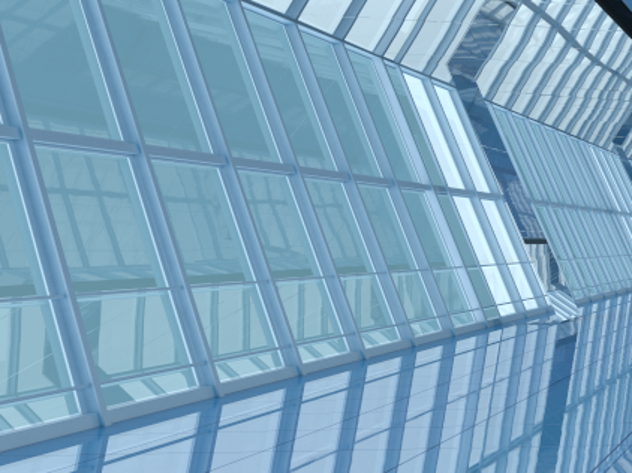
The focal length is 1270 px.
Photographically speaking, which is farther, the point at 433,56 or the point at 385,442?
the point at 433,56

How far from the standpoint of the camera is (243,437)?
340 inches

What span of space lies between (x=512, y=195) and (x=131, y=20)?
20041 mm

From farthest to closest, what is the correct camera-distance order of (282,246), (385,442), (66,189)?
(66,189), (282,246), (385,442)

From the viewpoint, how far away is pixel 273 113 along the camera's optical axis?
16.0m

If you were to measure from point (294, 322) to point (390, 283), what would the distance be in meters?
16.2

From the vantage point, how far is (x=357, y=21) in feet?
57.0

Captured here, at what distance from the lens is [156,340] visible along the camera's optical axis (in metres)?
35.8

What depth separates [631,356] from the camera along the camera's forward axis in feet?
43.0

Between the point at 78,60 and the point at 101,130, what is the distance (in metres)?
2.90

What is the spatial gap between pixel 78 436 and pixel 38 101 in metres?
32.0

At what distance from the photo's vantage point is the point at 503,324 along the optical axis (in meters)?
21.6

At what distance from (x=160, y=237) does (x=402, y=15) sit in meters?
5.68

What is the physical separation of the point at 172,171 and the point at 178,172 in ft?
0.76

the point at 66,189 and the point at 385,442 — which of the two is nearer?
the point at 385,442

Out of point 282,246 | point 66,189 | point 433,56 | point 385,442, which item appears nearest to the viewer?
point 385,442

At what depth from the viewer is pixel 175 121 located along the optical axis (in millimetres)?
36828

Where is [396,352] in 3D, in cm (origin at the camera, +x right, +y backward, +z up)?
(96, -1640, -132)

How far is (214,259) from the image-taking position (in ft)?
115

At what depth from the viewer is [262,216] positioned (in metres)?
34.7

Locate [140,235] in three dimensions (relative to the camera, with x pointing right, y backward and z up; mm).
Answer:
(-4926, -36544, 66)

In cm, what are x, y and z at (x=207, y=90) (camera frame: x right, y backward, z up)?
(-119, -1409, 158)
